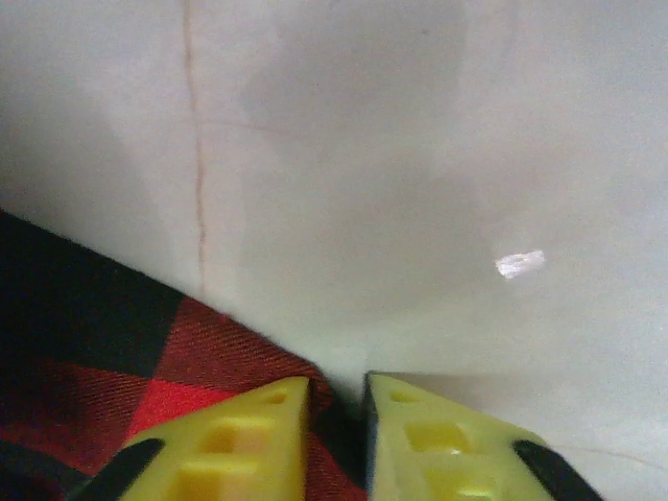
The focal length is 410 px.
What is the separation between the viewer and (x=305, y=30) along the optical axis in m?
0.062

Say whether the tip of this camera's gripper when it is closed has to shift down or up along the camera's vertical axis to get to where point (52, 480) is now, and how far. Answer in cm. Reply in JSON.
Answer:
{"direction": "down", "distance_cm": 2.2}

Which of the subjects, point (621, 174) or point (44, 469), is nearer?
point (621, 174)

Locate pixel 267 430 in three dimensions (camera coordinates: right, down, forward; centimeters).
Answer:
(-1.1, 3.0, 6.8)

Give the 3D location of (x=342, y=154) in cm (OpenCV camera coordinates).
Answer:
(0.2, -1.6, 6.9)

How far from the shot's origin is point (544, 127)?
2.56 inches

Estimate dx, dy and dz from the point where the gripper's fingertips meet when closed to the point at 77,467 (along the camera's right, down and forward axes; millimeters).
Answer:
(-62, 18, 3)

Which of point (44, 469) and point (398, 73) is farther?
point (44, 469)

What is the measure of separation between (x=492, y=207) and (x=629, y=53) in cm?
2.9

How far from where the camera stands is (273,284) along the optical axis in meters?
0.080

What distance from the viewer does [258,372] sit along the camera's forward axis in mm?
86

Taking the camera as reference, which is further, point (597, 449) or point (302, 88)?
point (597, 449)

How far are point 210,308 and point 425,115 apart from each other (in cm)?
5.5

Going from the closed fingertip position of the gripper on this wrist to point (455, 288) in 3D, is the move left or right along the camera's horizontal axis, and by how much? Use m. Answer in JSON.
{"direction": "right", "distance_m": 0.022}

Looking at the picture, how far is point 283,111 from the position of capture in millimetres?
67

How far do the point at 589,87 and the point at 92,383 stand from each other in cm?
11.0

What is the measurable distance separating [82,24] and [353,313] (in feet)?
0.221

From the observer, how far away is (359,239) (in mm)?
75

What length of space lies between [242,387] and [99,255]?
0.040m

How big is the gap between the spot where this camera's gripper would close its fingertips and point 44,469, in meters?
0.073

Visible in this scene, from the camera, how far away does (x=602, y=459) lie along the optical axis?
0.092 meters

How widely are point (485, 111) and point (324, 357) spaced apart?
0.056 m

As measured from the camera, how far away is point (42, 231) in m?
0.078

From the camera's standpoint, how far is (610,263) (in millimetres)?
73

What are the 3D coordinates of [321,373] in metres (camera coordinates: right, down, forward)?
(-0.002, 0.026, 0.088)
